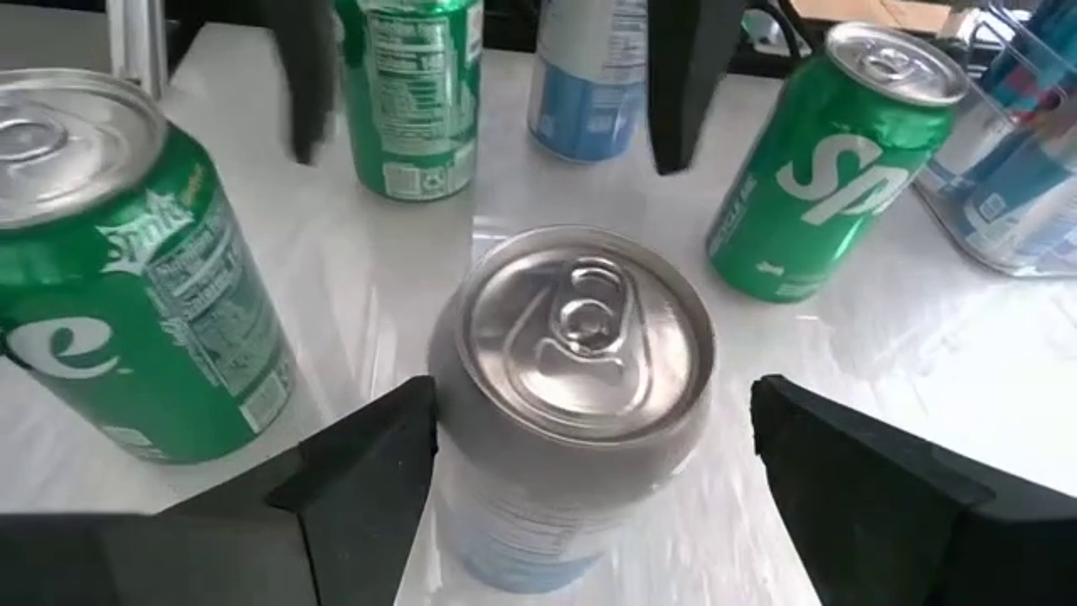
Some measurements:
What's the green soda can at pixel (862, 120)'s width? Roughly is fine.
approx. 6cm
Guess how far the silver-and-blue can at pixel (589, 90) is from the lens. Roughly is fine.
approx. 29cm
Camera distance of the silver-topped can at pixel (574, 342)? Roughly is fine.
approx. 11cm
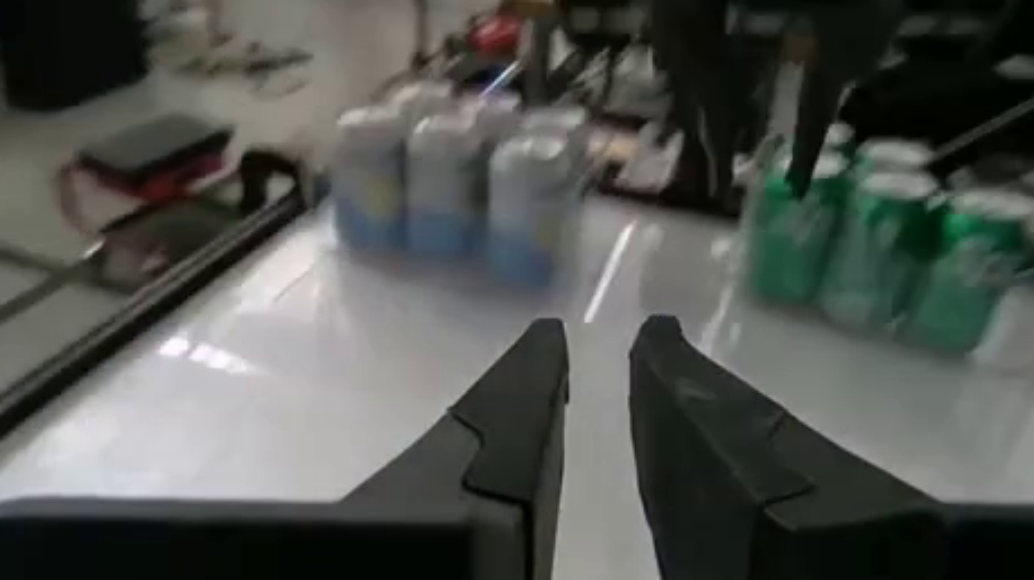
Guess how far the green soda can at pixel (888, 231) is from the lens. Roughly is fine.
approx. 56cm
